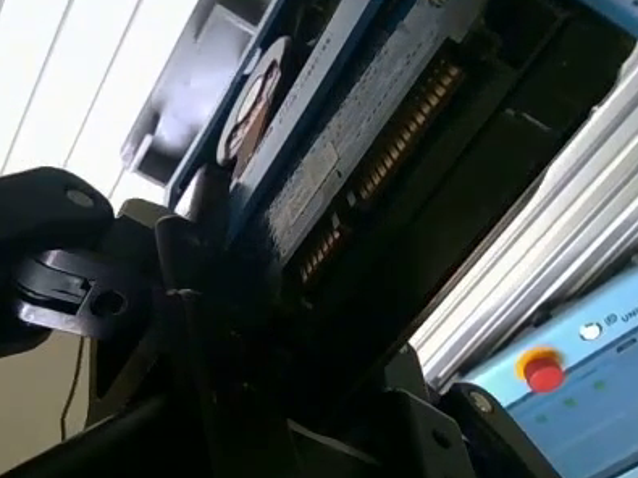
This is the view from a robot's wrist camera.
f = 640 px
| the teach pendant at (630, 359) depth (from camera) | 563 millimeters |
| greater camera distance (the surface at (47, 113), the disk at (372, 120)) | the surface at (47, 113) |
| farther object (the surface at (486, 265) | the surface at (401, 117)) | the surface at (486, 265) |
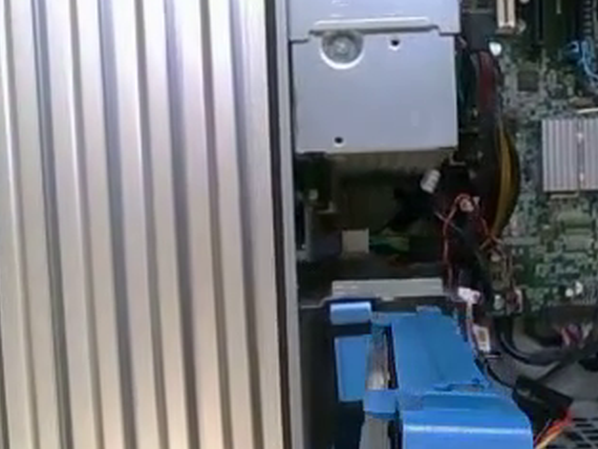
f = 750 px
| the surface at (128, 384) depth (from camera) | 472 millimeters |
| greater camera distance (the surface at (417, 73), the surface at (560, 329)) | the surface at (560, 329) |
